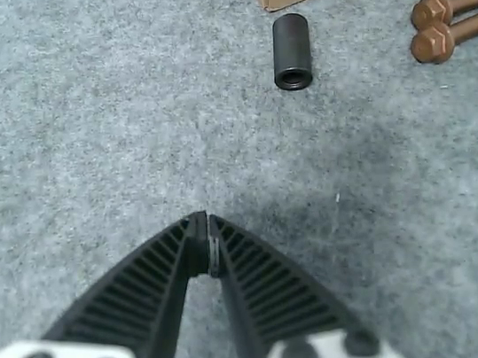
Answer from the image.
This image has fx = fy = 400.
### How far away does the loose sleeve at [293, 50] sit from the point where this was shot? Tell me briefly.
The z-distance from the camera to the loose sleeve at [293, 50] is 19.1 cm.

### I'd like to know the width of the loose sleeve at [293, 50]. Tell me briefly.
The width across the loose sleeve at [293, 50] works out to 1.8 cm.

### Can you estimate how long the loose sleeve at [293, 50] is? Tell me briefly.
Measured along its longest side, the loose sleeve at [293, 50] is about 3.8 cm.

